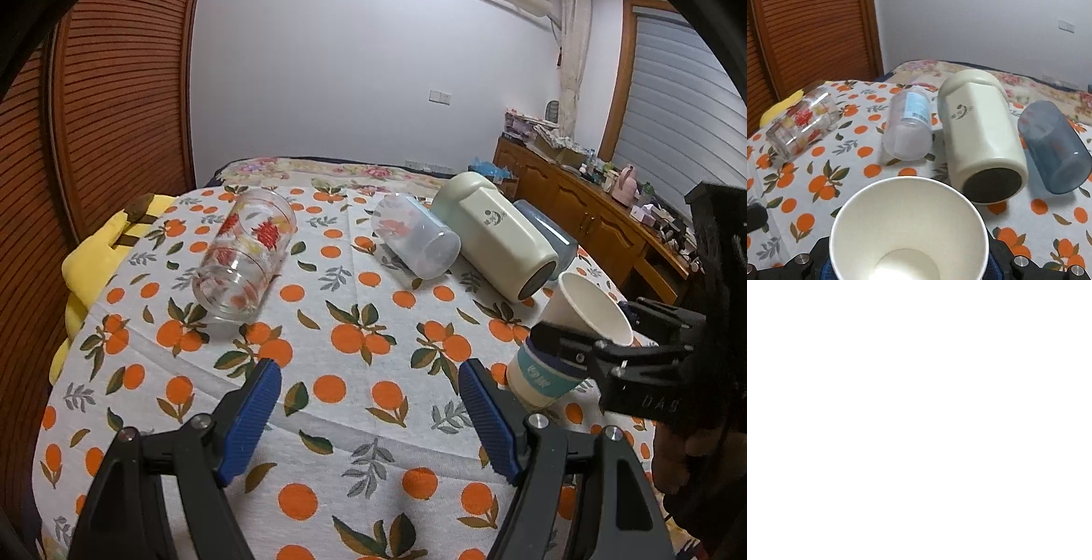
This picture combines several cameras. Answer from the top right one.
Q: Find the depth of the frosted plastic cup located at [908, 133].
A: From the viewpoint of this photo, the frosted plastic cup located at [908, 133] is 0.219 m away.
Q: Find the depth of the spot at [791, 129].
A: From the viewpoint of this photo, the spot at [791, 129] is 0.237 m away.
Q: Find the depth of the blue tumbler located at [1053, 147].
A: From the viewpoint of this photo, the blue tumbler located at [1053, 147] is 0.179 m away.
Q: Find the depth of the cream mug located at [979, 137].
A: From the viewpoint of this photo, the cream mug located at [979, 137] is 0.161 m away.
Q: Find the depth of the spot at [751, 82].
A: From the viewpoint of this photo, the spot at [751, 82] is 0.596 m away.
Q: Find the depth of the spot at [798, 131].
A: From the viewpoint of this photo, the spot at [798, 131] is 0.243 m away.
